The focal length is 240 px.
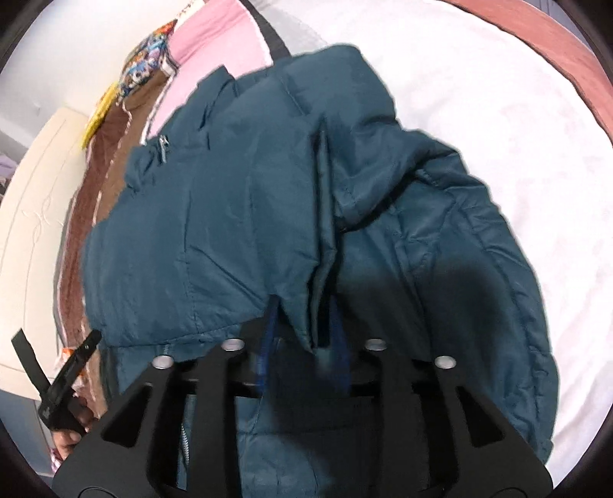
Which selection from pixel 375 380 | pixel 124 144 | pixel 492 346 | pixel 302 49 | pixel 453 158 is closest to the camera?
pixel 375 380

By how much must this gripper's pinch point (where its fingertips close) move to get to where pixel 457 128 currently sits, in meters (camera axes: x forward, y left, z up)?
(0.016, -0.125, 0.133)

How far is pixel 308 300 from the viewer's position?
111 mm

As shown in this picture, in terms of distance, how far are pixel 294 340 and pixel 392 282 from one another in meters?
0.059

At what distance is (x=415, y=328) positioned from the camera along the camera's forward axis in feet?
0.353

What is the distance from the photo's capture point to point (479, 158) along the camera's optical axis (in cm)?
13.3

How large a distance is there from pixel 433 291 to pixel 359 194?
67 millimetres

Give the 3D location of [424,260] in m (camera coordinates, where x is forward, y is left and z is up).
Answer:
(0.119, -0.067, -0.009)

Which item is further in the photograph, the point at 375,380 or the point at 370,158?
the point at 370,158

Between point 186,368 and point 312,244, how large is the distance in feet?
0.259

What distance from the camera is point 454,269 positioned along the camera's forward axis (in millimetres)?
109

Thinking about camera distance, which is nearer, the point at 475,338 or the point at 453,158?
the point at 475,338

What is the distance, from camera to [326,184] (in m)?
0.127

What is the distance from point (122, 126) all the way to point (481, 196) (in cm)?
127.8

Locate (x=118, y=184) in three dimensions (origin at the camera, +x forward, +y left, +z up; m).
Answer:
(0.474, 0.498, 0.163)

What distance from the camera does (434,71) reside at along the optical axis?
162 mm

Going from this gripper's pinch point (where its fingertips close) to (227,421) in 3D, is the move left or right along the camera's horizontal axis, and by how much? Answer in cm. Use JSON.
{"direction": "left", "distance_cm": 2.1}

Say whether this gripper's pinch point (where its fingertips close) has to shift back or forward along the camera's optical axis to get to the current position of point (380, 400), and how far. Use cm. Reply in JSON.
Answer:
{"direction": "back", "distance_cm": 7.6}

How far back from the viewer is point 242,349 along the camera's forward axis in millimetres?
73

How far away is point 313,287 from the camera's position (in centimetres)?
11.4

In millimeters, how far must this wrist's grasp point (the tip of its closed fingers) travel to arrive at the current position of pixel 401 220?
77

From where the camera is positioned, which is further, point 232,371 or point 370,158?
point 370,158

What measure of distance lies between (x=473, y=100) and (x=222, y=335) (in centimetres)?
27.6

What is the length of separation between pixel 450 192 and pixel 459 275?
0.053 meters

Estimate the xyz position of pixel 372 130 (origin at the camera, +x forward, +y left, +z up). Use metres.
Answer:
(0.137, -0.046, 0.075)

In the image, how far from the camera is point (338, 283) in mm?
124

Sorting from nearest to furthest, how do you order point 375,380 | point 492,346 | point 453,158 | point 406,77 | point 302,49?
point 375,380 → point 492,346 → point 453,158 → point 406,77 → point 302,49
